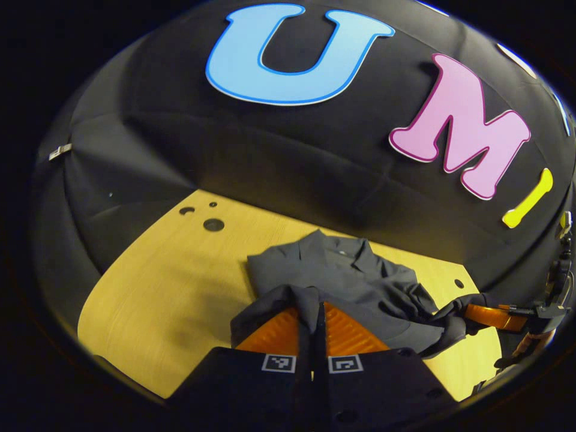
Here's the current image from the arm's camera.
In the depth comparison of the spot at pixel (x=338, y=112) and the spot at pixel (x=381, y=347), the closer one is the spot at pixel (x=381, y=347).
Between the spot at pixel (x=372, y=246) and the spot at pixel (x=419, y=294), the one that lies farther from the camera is the spot at pixel (x=372, y=246).
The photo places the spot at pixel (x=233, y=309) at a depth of 29.7 centimeters.
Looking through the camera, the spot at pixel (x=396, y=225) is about 46.3 centimeters away.
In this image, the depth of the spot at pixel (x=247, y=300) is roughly 31.9 centimeters.
